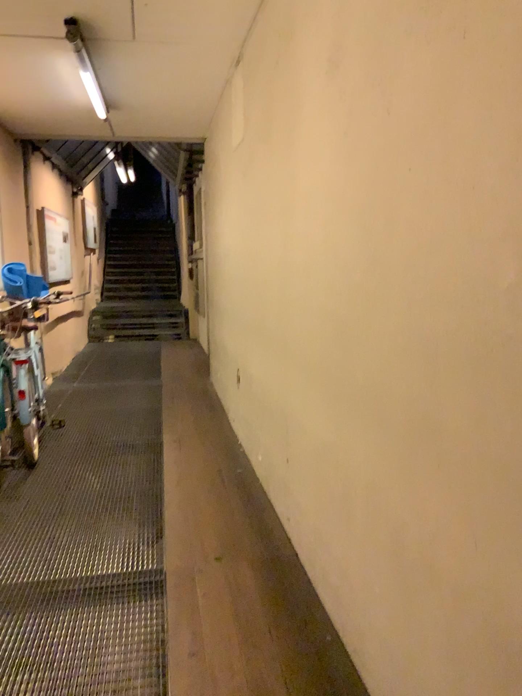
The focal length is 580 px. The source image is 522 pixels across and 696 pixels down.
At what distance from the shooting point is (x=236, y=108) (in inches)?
155

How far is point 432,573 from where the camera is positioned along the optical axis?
1308 mm

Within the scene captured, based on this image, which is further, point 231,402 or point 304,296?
point 231,402

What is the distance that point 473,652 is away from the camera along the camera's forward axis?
1147 mm

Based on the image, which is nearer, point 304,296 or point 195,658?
point 195,658

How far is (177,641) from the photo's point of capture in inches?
80.7

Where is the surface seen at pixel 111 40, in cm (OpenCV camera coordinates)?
(-80, -162, 312)

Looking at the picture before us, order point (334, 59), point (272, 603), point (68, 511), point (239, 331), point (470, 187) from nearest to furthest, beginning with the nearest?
point (470, 187) → point (334, 59) → point (272, 603) → point (68, 511) → point (239, 331)

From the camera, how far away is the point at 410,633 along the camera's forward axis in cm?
143

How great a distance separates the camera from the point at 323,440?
2.09 metres

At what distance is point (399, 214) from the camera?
4.71 feet

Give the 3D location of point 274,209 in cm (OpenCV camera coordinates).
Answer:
(7, -64, 282)

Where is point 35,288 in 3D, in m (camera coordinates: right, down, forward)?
(-1.84, -0.43, 4.75)

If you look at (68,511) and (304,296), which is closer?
(304,296)

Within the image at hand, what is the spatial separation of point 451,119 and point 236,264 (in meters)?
2.85

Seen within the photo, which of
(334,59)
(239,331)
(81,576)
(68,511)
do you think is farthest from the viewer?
(239,331)

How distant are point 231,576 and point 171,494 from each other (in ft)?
3.32

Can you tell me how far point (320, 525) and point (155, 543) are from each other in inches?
40.1

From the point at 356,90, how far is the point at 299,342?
3.33 feet

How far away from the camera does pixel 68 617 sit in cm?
221

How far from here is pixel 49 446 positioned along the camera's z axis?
4449mm

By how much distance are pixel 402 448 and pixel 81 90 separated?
3.34 m

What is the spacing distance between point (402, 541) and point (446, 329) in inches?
23.0
